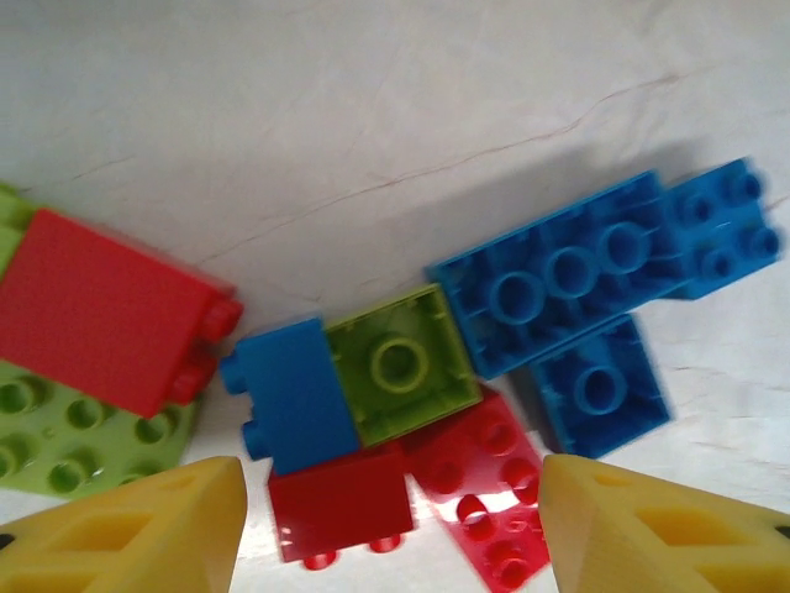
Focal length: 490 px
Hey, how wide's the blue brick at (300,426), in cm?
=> 2.0 cm
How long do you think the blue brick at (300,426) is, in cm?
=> 3.1 cm
